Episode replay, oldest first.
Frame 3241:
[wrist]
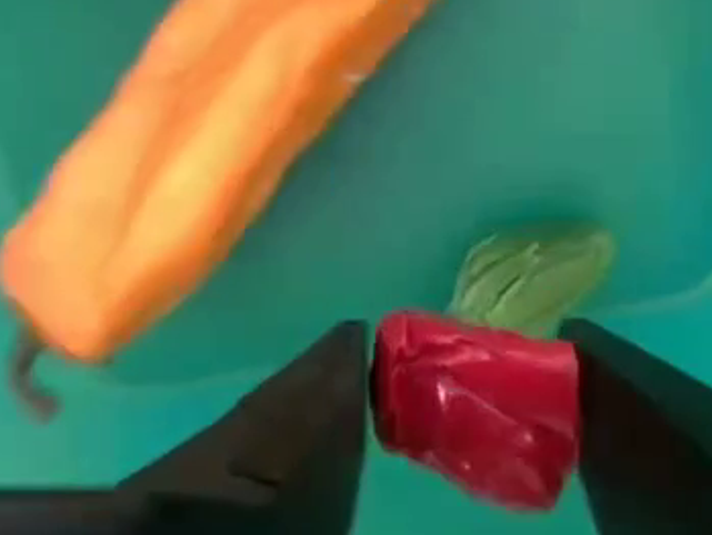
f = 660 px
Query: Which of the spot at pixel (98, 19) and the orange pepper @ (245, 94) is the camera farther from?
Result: The spot at pixel (98, 19).
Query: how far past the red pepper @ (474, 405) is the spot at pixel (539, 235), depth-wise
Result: ~2.5 inches.
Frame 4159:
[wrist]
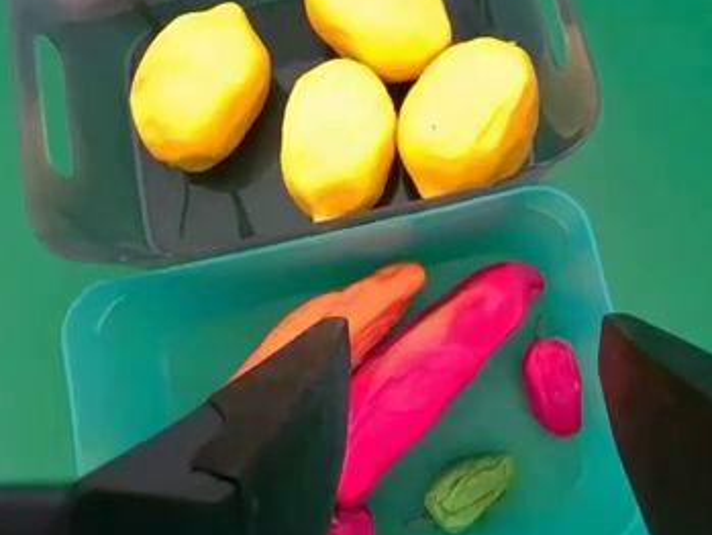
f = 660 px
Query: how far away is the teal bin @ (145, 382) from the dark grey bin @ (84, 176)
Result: ~3.5 inches.
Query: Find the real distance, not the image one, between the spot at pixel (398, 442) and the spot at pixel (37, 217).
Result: ~6.0 inches.
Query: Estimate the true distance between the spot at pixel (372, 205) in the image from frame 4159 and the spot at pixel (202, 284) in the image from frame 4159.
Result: ~3.0 inches.
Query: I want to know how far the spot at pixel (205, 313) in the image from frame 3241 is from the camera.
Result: ~7.2 inches.
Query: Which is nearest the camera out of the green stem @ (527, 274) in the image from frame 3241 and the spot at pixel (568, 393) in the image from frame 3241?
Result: The spot at pixel (568, 393) in the image from frame 3241.
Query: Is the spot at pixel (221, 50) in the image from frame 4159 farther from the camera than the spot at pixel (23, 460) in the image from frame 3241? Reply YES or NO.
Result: YES.
